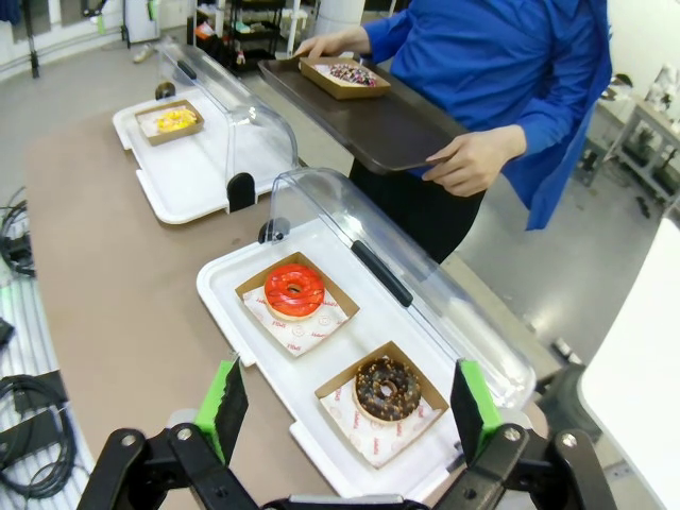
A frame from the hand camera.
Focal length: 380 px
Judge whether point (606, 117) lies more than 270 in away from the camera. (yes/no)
no
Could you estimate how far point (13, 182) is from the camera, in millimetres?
1658 mm
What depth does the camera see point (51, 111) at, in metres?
2.152 m
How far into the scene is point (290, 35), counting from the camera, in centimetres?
282.6 cm
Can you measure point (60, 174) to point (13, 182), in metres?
1.681 m
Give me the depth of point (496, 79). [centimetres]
62.2 cm
